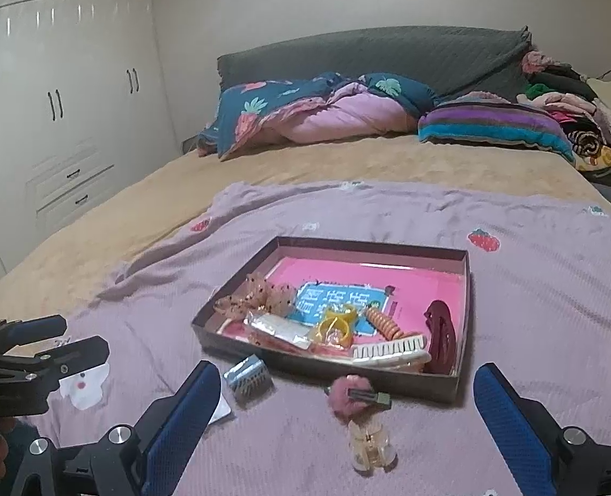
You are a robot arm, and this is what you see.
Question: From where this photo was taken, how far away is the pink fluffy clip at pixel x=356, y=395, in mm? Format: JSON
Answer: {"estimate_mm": 261}

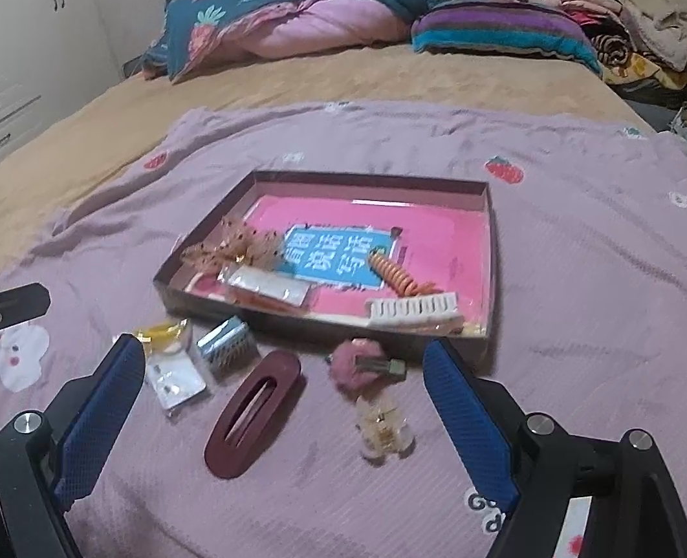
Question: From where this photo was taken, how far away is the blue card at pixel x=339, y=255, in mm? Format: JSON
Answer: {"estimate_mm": 406}

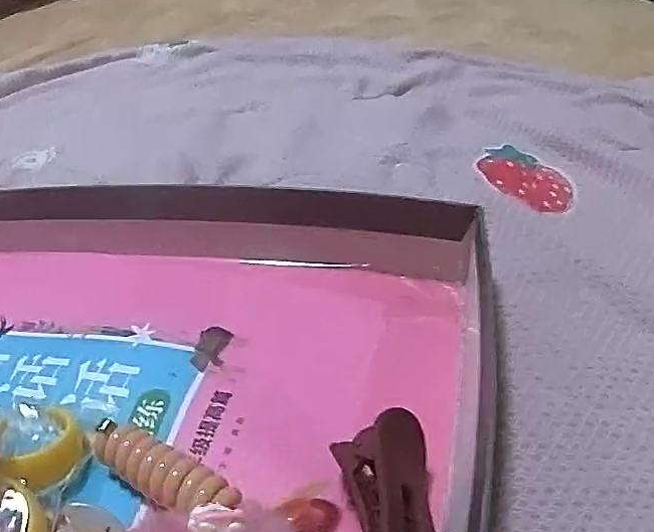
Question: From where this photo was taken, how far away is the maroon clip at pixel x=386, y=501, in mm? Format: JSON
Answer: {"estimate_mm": 151}

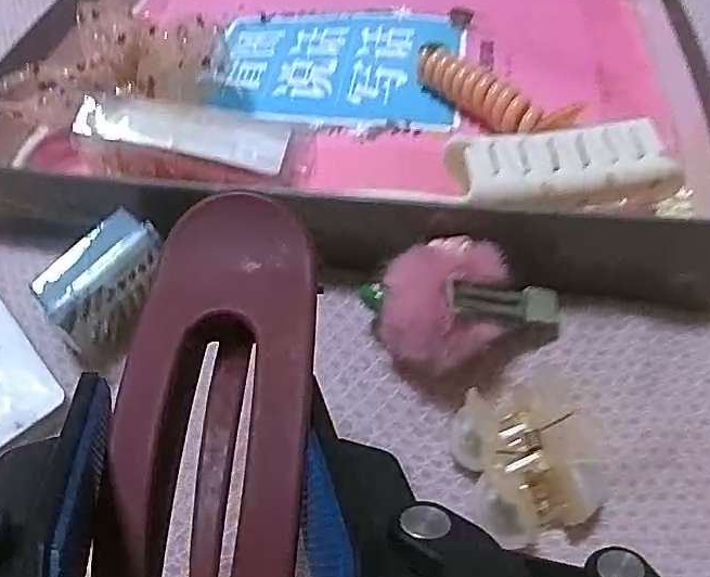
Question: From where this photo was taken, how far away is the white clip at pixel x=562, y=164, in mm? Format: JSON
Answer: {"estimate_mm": 193}

